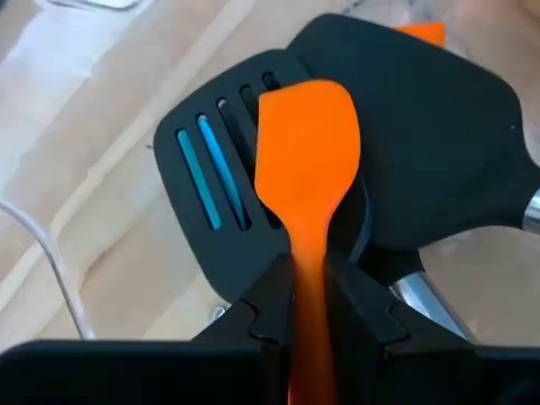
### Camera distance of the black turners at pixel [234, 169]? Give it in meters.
Approx. 0.139 meters

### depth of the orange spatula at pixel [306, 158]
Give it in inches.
Approx. 4.4 inches

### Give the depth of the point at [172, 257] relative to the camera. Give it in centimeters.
Approx. 19.1 centimeters

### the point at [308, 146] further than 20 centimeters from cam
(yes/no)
No

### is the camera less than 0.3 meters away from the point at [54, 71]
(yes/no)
Yes

